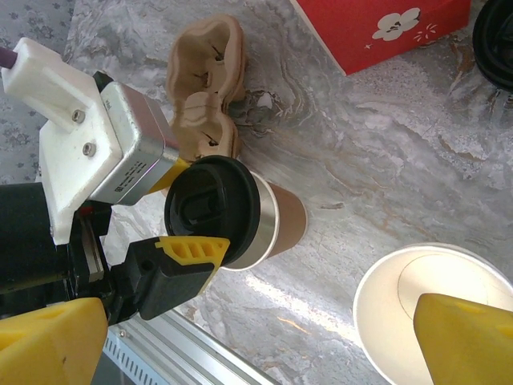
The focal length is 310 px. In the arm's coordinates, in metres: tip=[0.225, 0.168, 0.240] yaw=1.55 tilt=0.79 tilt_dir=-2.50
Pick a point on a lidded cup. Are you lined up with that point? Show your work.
Lidded cup: pixel (241, 212)
Spot straight below the gripper: (362, 273)
Offset right in the picture ≈ -0.078 m
Offset up in the picture ≈ 0.042 m
Picture right, in the arm's axes = (cos(yaw), sin(yaw)) = (cos(1.55), sin(1.55)) = (0.021, 1.000)
Picture up, in the arm's axes = (-sin(yaw), cos(yaw)) = (-1.000, 0.021)
Move = offset right * picture right + offset up * picture up = -0.078 * (0.021, 1.000) + 0.042 * (-1.000, 0.021) = (-0.044, -0.077) m
Goal = tip + move = (0.225, 0.168) + (-0.044, -0.077) = (0.181, 0.091) m
Distance to move = sqrt((-0.044)^2 + (-0.077)^2) = 0.089 m
Lined up (within 0.02 m)? 0.089 >= 0.02, so no
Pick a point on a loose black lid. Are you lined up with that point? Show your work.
Loose black lid: pixel (497, 41)
Spot straight below the gripper: (362, 273)
Offset right in the picture ≈ 0.093 m
Offset up in the picture ≈ 0.167 m
Picture right, in the arm's axes = (cos(yaw), sin(yaw)) = (cos(1.55), sin(1.55)) = (0.021, 1.000)
Picture up, in the arm's axes = (-sin(yaw), cos(yaw)) = (-1.000, 0.021)
Move = offset right * picture right + offset up * picture up = 0.093 * (0.021, 1.000) + 0.167 * (-1.000, 0.021) = (-0.165, 0.097) m
Goal = tip + move = (0.225, 0.168) + (-0.165, 0.097) = (0.060, 0.265) m
Distance to move = sqrt((-0.165)^2 + 0.097^2) = 0.191 m
Lined up (within 0.02 m)? 0.191 >= 0.02, so no
